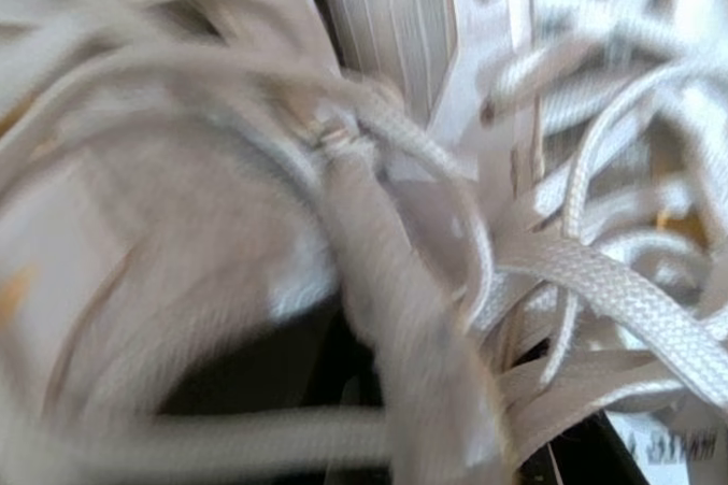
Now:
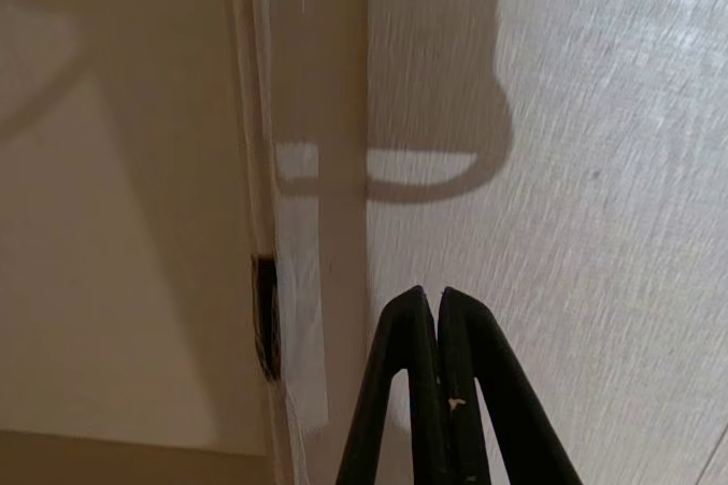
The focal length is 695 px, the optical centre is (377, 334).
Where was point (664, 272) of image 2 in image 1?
out of view
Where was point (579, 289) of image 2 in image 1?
out of view
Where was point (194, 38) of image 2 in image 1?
out of view
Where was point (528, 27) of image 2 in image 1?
out of view
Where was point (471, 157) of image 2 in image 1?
out of view
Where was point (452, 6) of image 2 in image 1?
out of view
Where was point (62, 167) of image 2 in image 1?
out of view
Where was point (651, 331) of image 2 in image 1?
out of view
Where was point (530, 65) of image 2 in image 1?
out of view
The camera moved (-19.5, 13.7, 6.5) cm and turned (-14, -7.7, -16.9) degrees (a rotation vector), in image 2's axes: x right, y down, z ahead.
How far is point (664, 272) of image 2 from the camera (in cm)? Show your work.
Same point in image 1: out of view, so can't triangulate
Estimated depth ≈ 24.8 cm
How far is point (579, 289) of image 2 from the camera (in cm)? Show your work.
Same point in image 1: out of view, so can't triangulate
Estimated depth ≈ 25.5 cm
